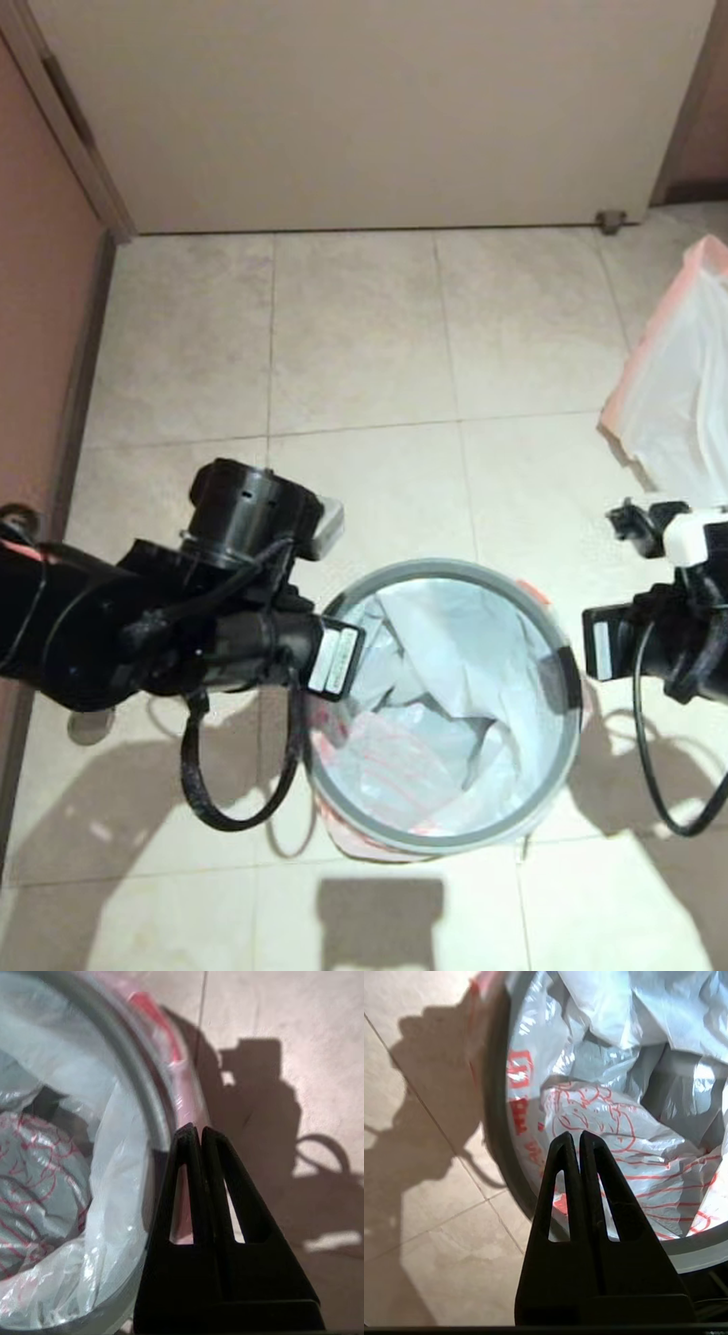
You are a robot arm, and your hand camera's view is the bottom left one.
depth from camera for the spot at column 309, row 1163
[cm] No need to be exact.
41
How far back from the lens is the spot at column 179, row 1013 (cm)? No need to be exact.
40
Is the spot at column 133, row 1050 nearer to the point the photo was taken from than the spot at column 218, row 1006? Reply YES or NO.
YES
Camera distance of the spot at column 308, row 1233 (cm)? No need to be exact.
42
